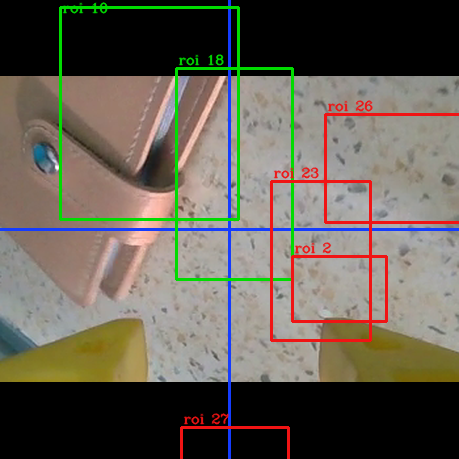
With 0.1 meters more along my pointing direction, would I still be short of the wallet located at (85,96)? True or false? false
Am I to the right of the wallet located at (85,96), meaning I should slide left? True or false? true
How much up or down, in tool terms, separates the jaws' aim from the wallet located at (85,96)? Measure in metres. 0.025 meters up
